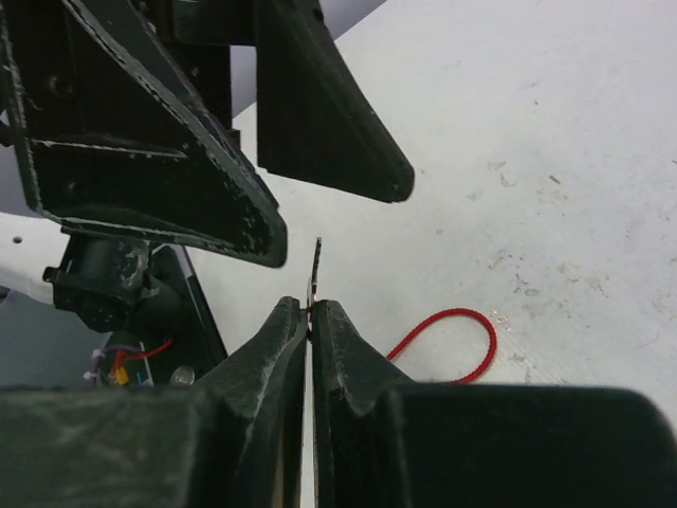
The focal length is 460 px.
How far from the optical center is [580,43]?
0.481m

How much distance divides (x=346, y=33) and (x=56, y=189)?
23.93 inches

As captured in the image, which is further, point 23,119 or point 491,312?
point 491,312

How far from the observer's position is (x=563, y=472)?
0.102 feet

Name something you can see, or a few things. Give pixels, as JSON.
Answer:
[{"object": "small silver key", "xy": [315, 266]}]

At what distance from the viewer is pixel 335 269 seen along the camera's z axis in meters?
0.463

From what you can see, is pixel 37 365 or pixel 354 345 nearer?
pixel 354 345

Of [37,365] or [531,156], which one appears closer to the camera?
[531,156]

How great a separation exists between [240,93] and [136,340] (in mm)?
376

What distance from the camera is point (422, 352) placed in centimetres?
38.6

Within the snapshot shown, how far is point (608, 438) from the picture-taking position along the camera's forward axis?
3.3 centimetres

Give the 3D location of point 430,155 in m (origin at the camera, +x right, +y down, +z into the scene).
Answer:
(0.096, -0.104, 0.487)

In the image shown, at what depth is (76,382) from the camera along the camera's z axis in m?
0.520

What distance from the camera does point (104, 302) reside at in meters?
0.396

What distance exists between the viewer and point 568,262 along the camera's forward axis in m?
0.377

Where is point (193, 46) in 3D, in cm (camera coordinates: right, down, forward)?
(-5.5, -7.8, 16.9)

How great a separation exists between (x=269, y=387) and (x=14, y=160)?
68.5 centimetres

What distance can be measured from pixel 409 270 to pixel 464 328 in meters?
0.076
